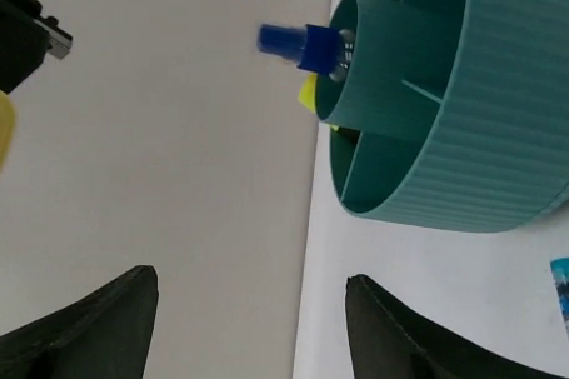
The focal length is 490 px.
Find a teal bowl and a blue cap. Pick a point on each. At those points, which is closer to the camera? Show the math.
Teal bowl: pixel (495, 134), depth ≈ 19.0 cm
Blue cap: pixel (312, 46), depth ≈ 23.8 cm
Depths: 19.0 < 23.8
Closer to the camera: teal bowl
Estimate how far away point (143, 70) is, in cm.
65.8
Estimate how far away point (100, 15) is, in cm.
65.1
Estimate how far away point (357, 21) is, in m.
0.23
